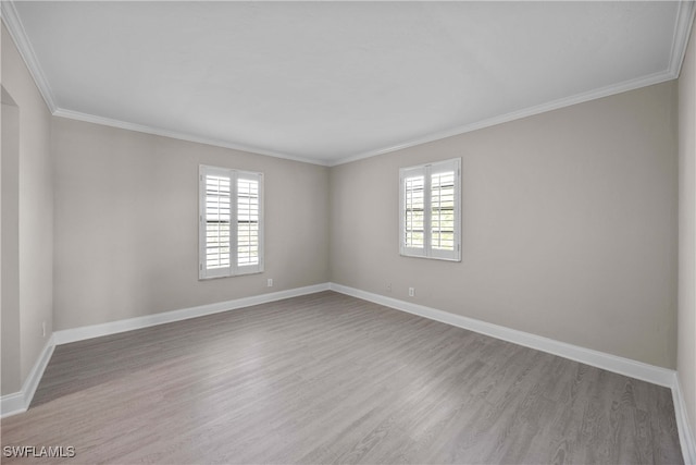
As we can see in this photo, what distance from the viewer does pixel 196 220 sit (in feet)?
13.9

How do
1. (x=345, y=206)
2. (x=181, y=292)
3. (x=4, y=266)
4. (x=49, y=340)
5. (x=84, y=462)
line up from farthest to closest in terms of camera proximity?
(x=345, y=206) → (x=181, y=292) → (x=49, y=340) → (x=4, y=266) → (x=84, y=462)

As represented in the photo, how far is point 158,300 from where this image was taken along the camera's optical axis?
394cm

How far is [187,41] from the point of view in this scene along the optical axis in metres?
2.04

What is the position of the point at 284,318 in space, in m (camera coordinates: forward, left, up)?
(4.18, 0.91, -1.23)

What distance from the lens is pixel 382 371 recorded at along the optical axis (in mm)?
2697

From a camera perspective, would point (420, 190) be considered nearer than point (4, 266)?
No

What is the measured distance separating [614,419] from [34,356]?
14.9ft

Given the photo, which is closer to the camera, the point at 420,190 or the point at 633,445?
the point at 633,445

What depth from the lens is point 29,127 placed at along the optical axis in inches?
94.9

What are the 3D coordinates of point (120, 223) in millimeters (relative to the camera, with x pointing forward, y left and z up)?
(3643, 2850, 109)

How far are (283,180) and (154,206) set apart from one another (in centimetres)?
203

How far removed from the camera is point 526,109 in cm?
320

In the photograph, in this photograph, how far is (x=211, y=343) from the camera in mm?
3309

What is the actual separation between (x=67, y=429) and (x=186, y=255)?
98.0 inches

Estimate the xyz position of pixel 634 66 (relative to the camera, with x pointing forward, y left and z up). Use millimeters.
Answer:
(2350, -2312, 1334)

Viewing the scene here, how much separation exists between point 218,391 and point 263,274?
8.86 ft

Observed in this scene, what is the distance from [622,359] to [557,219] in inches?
54.5

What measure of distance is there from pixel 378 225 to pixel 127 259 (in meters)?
3.60

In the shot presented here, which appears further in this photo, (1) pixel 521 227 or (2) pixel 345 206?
(2) pixel 345 206

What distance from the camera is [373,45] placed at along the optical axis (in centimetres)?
209

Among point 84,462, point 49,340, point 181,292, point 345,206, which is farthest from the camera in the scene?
point 345,206

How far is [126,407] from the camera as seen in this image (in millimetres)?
2156
